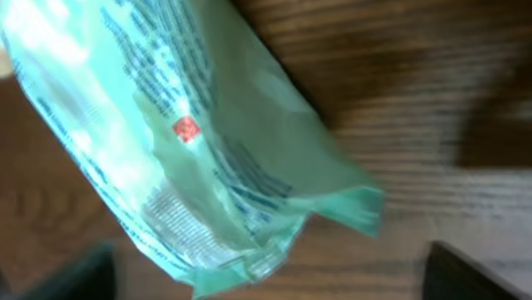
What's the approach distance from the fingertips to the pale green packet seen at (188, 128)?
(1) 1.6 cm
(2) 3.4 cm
1
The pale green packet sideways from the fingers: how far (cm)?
left 1.8 cm
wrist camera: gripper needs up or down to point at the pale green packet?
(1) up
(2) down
1
